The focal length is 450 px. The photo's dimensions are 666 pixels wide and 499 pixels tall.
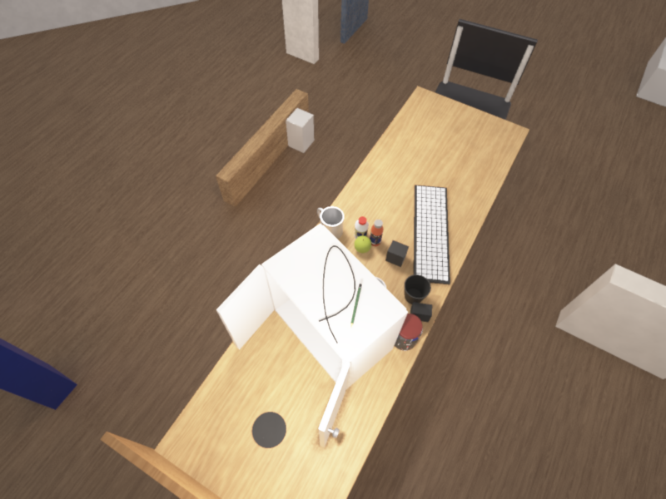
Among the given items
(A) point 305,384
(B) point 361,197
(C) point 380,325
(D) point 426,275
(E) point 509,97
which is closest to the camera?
(C) point 380,325

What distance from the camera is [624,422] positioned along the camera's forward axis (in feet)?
7.162

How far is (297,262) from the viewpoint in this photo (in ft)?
4.212

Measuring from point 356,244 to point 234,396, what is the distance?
65.9cm

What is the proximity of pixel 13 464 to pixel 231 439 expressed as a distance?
1.415m

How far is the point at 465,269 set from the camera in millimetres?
2597

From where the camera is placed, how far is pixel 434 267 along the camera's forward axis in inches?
64.02

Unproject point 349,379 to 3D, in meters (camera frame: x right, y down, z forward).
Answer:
(0.048, 0.385, 1.327)

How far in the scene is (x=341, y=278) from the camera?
126.0cm

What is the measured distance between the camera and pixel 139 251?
2.624 metres

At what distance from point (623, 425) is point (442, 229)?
143.2 cm

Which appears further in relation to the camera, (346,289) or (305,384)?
(305,384)

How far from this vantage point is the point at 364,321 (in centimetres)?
119.6

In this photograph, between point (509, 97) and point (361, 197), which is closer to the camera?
point (361, 197)

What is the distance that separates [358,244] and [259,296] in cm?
44.0

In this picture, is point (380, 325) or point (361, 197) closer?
point (380, 325)

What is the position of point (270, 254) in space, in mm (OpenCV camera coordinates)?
(-363, 27, 2628)

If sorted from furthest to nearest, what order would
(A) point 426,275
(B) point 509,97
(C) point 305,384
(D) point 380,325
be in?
(B) point 509,97 → (A) point 426,275 → (C) point 305,384 → (D) point 380,325

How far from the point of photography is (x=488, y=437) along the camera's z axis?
7.019 feet

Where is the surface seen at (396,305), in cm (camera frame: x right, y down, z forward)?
(17.3, 15.3, 122.1)

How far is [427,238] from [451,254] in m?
0.108

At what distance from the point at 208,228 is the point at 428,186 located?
1.452 metres

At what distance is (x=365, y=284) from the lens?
1251 mm
